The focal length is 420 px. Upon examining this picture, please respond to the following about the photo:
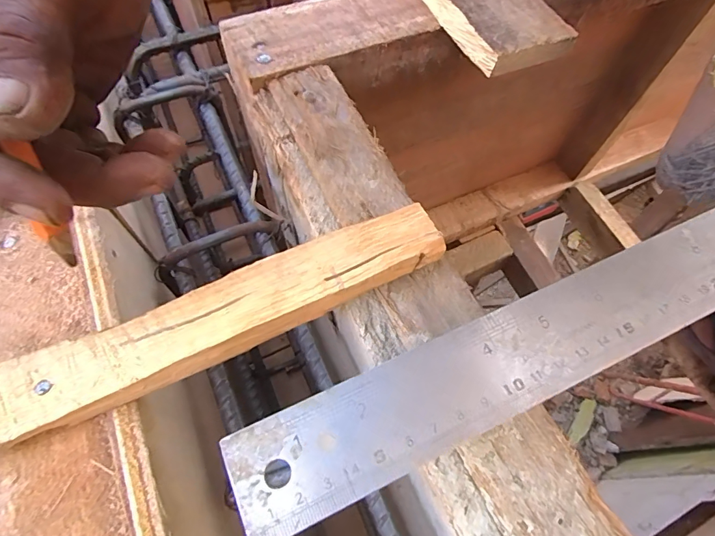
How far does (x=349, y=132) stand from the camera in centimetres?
24.9

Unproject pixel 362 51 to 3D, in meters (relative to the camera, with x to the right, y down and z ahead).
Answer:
(0.004, -0.149, 0.287)

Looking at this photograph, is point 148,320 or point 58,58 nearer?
point 58,58

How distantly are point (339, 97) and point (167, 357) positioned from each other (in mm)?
181

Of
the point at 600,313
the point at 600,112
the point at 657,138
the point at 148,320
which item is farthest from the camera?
the point at 657,138

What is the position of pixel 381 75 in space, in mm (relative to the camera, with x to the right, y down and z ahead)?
(19, -144, 312)

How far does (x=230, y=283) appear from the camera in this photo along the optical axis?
189 millimetres

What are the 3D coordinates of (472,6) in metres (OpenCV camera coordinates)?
(0.078, -0.177, 0.279)

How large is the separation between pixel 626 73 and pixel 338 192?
528 mm

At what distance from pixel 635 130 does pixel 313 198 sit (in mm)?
790

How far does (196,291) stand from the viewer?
188 mm

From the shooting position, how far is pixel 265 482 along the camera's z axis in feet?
0.449

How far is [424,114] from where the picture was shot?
0.463 meters

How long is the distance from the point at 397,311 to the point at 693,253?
127 mm

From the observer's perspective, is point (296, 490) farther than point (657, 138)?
No

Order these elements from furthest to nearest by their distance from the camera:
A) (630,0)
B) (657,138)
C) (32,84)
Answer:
(657,138) > (630,0) > (32,84)

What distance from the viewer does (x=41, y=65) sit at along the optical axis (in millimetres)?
122

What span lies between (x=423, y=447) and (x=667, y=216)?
1.962 meters

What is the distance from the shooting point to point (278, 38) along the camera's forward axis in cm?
28.6

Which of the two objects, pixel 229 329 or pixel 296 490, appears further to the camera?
pixel 229 329

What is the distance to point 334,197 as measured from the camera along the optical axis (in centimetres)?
23.0

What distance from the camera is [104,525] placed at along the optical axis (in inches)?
6.31
